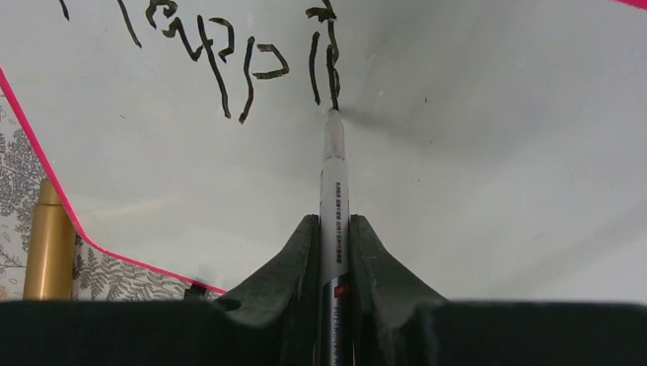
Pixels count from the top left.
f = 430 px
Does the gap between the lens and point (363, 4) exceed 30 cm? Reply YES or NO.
NO
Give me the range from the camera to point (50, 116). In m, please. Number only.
0.231
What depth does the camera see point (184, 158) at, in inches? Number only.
9.0
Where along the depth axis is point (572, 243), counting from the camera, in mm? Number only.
195
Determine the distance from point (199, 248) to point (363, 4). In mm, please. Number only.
220
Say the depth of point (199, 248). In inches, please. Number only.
11.9
